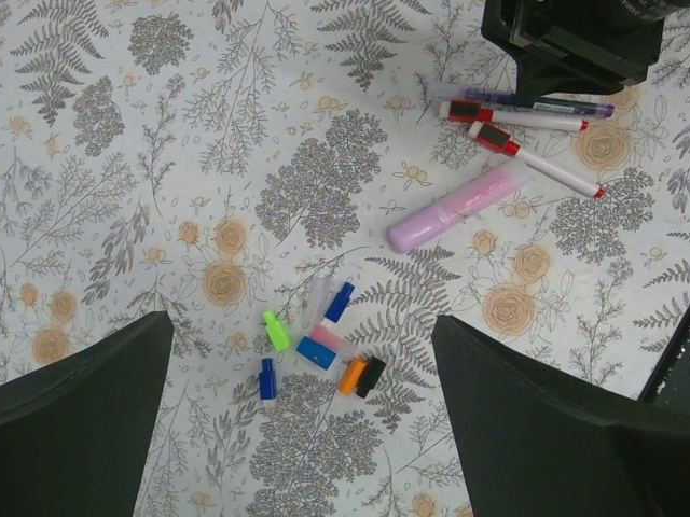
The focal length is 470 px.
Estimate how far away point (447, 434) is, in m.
0.373
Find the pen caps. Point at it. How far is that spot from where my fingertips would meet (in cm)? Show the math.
Where the fingertips would meet: pixel (303, 322), depth ≈ 14.9 cm
Pen caps: pixel (317, 352), depth ≈ 38.0 cm
Forward = object depth - fingertip depth = 38.0 - 14.9 = 23.1 cm
Right of the fingertips ≈ 0.8 cm
Down from the fingertips ≈ 5.4 cm
Distance = √(forward² + right² + down²) = √(23.1² + 0.8² + 5.4²) = 23.7 cm
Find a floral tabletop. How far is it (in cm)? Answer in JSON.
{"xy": [67, 162], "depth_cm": 43.7}
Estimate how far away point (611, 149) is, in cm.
35.7
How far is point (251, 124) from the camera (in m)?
0.406
